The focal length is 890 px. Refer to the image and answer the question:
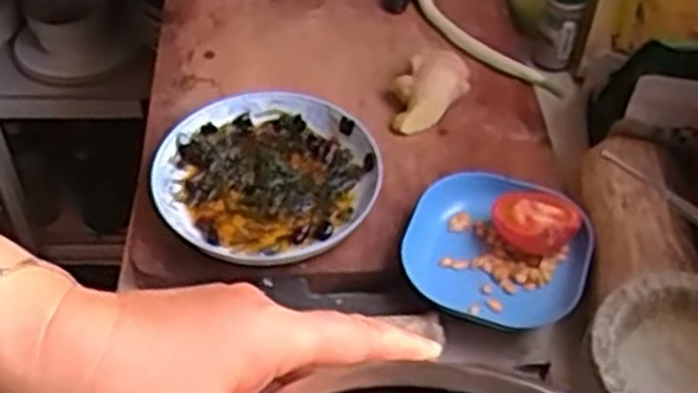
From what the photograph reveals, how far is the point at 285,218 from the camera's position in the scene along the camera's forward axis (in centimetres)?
68.4

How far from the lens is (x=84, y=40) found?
1342 mm

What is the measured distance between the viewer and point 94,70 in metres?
1.364

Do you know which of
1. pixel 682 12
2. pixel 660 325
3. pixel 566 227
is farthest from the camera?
pixel 682 12

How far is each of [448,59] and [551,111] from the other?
118mm

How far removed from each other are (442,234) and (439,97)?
133 millimetres

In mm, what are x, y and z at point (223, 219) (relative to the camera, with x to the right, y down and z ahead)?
(-96, 18, 680)

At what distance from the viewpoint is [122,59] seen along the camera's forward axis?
1341 millimetres

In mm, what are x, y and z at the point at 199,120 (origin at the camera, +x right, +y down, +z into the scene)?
(-124, -63, 725)

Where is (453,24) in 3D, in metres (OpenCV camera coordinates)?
(0.101, -0.168, 0.854)

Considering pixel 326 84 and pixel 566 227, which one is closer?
pixel 566 227

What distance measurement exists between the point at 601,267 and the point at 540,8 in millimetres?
305

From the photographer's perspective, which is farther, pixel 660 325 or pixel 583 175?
pixel 583 175

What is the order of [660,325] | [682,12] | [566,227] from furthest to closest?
[682,12] → [566,227] → [660,325]

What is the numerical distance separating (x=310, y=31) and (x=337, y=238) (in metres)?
0.276

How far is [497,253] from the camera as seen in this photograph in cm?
67.2

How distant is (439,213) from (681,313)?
0.188 m

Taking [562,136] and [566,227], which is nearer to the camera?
[566,227]

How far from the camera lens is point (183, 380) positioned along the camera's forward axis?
29.6 cm

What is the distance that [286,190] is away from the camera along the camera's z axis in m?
0.699

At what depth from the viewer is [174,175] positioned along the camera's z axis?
700 millimetres

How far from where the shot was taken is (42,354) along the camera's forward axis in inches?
11.38

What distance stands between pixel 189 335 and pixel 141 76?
1099 mm
